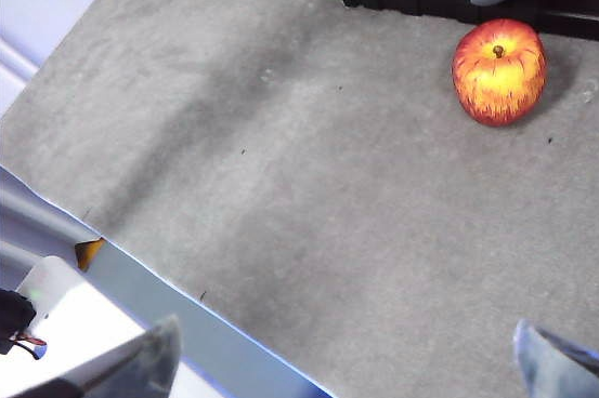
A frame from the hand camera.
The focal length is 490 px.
Report the distance the apple at 498,65 lies ahead of the fingertips along the gripper's heading. No need to be exact.
Answer:
Roughly 10 in.
Sideways distance, fingertips to the apple at 498,65? No need to be exact.
Answer:
Right 4 in.
in gripper-cam coordinates, is the apple at 498,65 an up move or a down move?
Answer:
Up.
